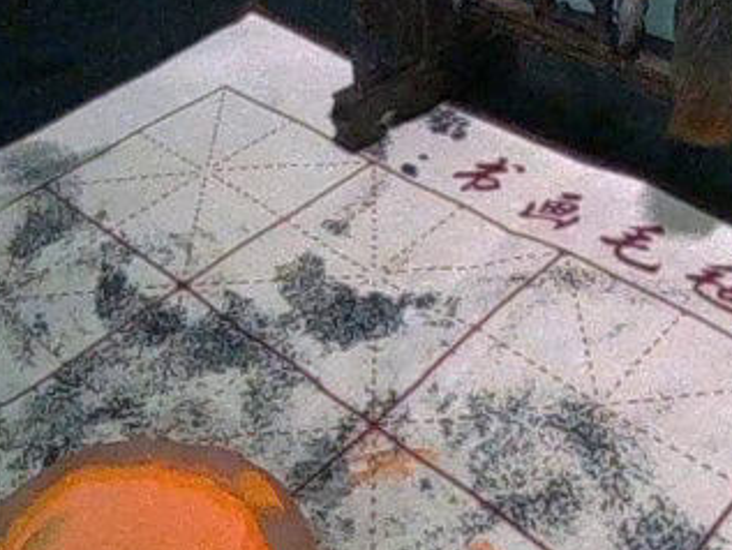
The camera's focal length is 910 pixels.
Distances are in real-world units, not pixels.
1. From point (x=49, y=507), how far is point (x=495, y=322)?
It comes to 14.7 cm.
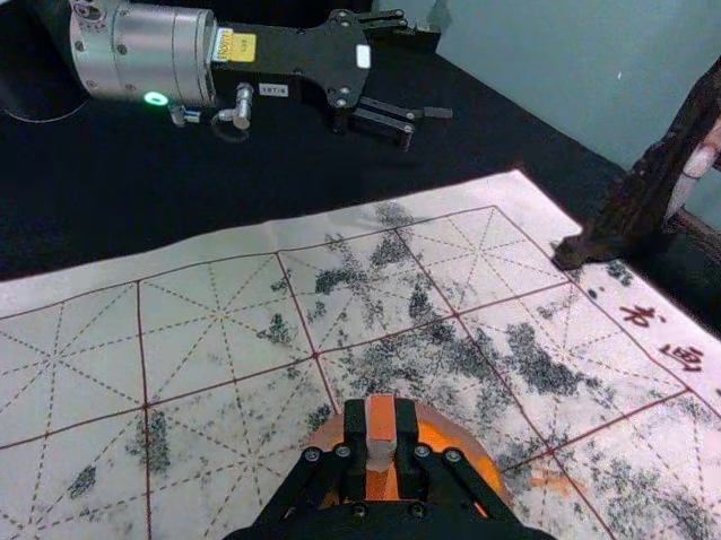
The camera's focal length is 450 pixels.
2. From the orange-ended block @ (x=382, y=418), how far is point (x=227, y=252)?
It comes to 22.6 cm.
